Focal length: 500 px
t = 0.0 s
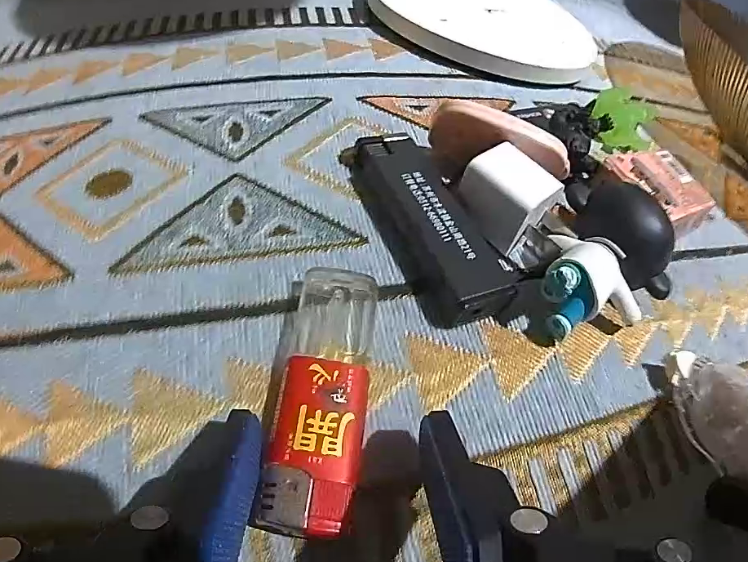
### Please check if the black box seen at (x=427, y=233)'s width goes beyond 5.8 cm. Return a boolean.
false

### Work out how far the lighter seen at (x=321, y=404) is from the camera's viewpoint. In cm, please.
Depth: 12.1 cm.

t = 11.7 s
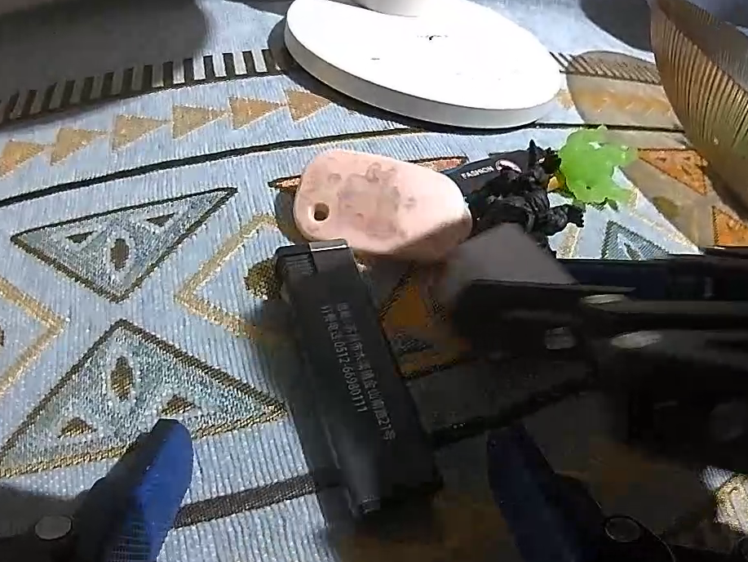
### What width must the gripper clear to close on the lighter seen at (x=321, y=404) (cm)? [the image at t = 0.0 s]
Around 2.2 cm across.

